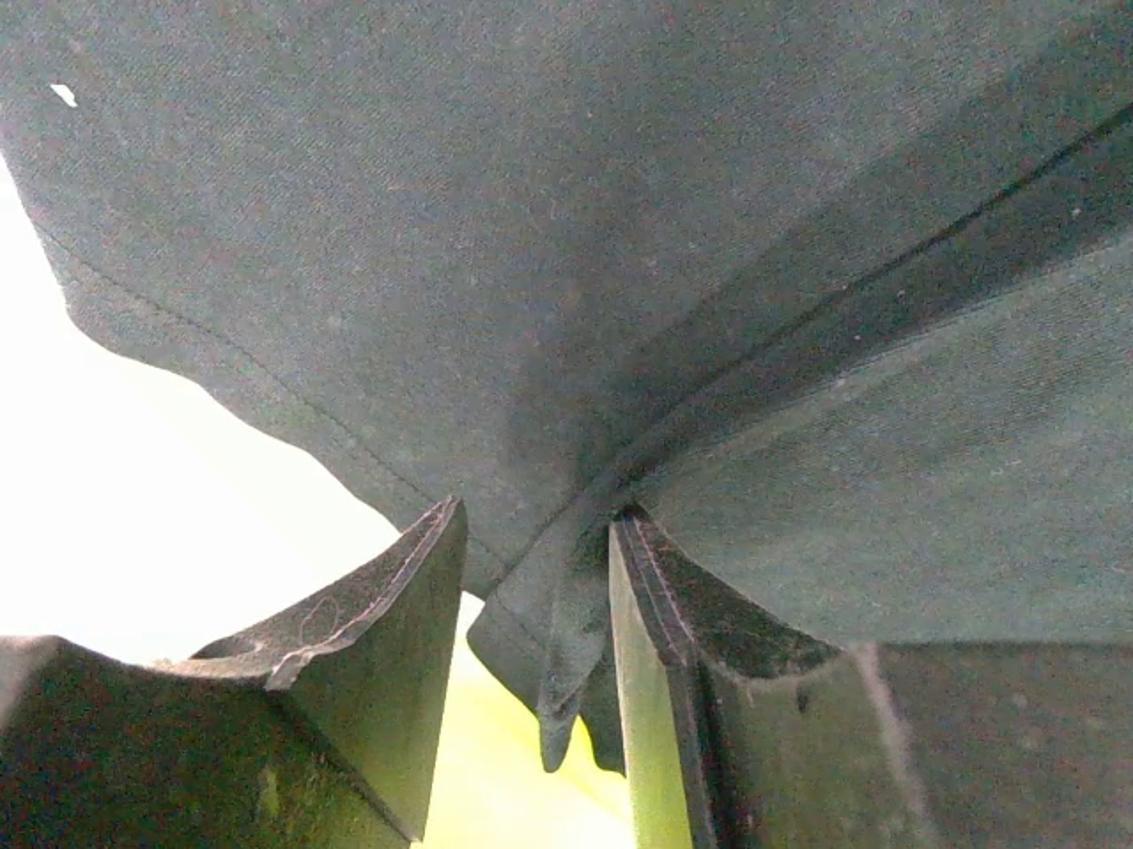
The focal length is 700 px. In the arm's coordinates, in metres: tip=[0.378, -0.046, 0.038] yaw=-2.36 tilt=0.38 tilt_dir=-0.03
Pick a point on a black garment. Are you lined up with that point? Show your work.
Black garment: pixel (478, 248)
Where the gripper would land: (570, 458)
Gap right in the image ≈ -0.018 m
Gap up in the image ≈ 0.052 m
Image right, in the arm's axes = (cos(yaw), sin(yaw)) = (cos(-2.36), sin(-2.36)) = (-0.710, -0.704)
Image up, in the arm's axes = (-sin(yaw), cos(yaw)) = (0.704, -0.710)
Move = gap right × image right + gap up × image up = -0.018 × (-0.710, -0.704) + 0.052 × (0.704, -0.710) = (0.049, -0.024) m
New position = tip + move = (0.378, -0.046) + (0.049, -0.024) = (0.427, -0.070) m
Length of the move = √(0.049² + (-0.024)²) = 0.055 m
Lined up (within 0.02 m)? 0.055 ≥ 0.02, so no
